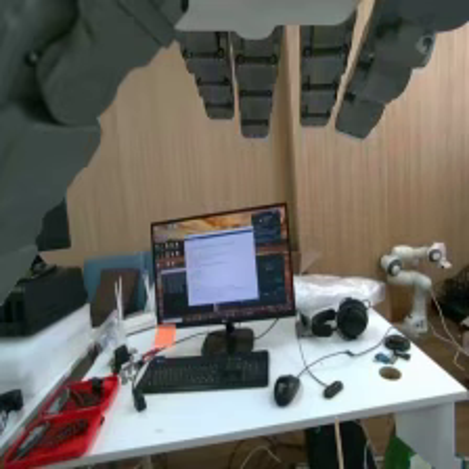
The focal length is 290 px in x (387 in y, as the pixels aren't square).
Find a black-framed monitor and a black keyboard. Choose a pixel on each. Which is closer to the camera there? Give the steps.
Black-framed monitor: pixel (222, 262), depth ≈ 108.2 cm
Black keyboard: pixel (206, 373), depth ≈ 93.7 cm
Compare the depths: 93.7 < 108.2
Closer: black keyboard
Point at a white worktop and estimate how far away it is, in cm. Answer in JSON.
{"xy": [199, 426], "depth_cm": 75.9}
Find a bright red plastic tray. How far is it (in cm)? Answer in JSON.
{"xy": [84, 436], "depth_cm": 75.1}
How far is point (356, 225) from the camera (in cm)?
253.3
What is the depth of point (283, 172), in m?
2.719
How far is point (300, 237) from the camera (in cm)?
250.0
